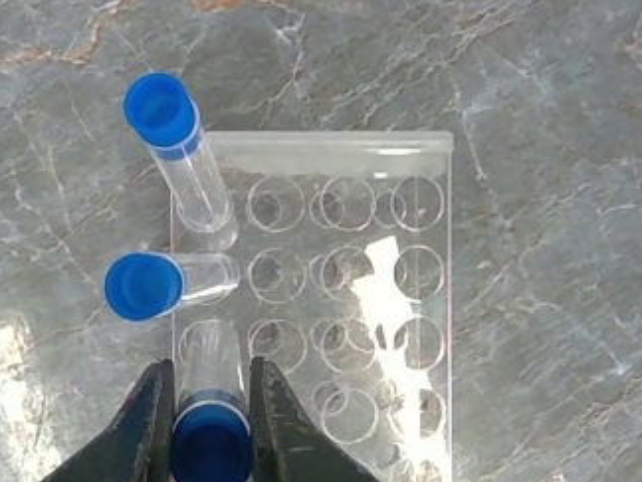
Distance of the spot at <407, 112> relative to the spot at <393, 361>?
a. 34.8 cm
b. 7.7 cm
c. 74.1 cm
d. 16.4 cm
b

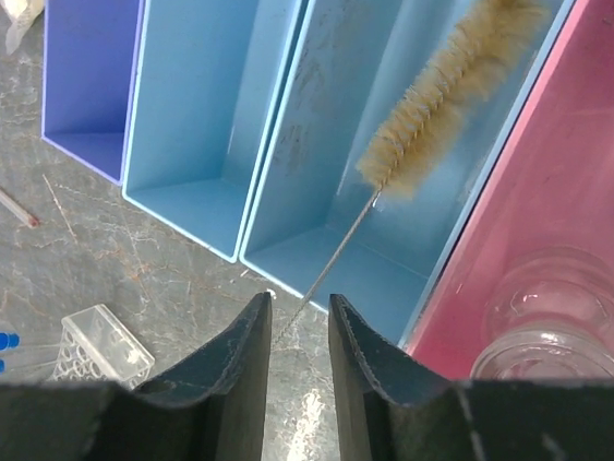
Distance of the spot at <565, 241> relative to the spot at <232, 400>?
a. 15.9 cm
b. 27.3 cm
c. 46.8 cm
a

